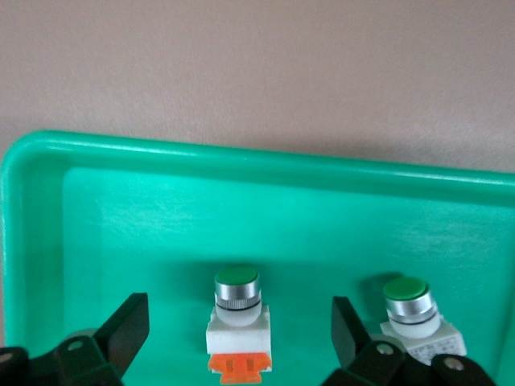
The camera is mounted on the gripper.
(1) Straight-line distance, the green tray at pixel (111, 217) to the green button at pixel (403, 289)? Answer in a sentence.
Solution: The segment joining the green tray at pixel (111, 217) and the green button at pixel (403, 289) has a length of 18.4 centimeters.
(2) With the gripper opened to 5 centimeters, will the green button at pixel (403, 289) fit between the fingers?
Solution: Yes
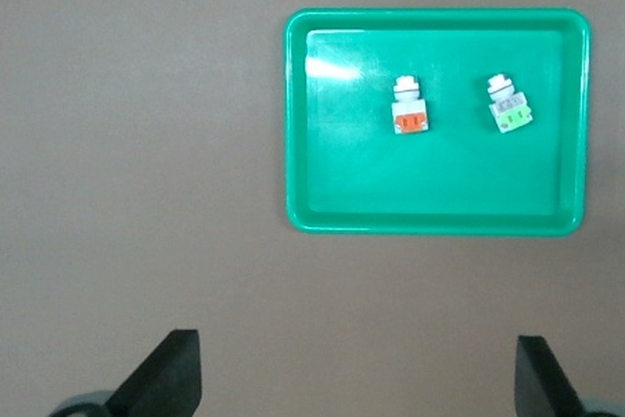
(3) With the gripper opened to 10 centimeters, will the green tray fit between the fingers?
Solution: No
